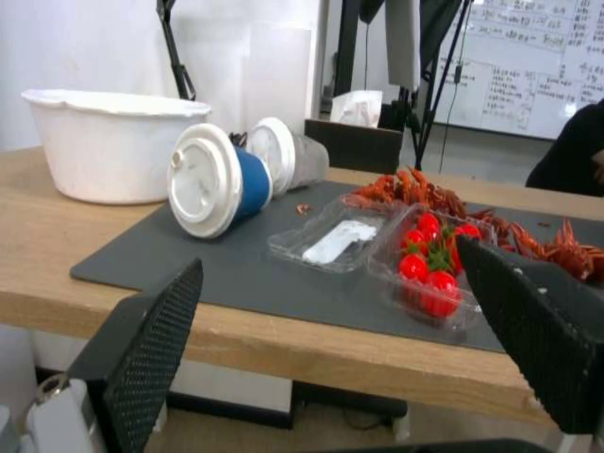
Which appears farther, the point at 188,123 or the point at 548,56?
the point at 548,56

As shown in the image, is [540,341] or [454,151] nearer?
[540,341]

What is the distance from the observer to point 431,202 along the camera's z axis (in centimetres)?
47.1

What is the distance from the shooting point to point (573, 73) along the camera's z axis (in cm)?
225.6

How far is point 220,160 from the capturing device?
306mm

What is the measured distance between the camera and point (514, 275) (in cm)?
8.7

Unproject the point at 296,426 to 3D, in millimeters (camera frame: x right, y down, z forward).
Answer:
(-15, 547, 1129)

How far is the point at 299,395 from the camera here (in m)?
1.174

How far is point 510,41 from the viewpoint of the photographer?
222.2 cm

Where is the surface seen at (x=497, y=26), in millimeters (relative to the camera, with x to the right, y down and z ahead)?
(1434, -1114, 2208)

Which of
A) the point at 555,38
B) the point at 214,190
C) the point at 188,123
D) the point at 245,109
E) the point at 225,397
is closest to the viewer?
the point at 214,190

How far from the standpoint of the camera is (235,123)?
0.840 m

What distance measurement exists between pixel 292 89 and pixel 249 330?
630 millimetres

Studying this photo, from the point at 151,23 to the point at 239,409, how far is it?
965mm

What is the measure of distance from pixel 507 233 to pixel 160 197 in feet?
1.480

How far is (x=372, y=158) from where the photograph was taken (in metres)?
0.724

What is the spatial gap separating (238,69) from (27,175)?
1.652ft

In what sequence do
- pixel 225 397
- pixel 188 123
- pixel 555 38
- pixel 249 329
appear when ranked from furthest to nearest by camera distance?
pixel 555 38
pixel 225 397
pixel 188 123
pixel 249 329

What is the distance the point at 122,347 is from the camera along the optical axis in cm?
7.4

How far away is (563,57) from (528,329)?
9.882 feet

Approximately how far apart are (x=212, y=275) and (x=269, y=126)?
0.226 meters

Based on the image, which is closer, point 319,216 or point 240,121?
point 319,216

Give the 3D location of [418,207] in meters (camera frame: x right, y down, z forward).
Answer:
(0.153, -0.022, 0.398)
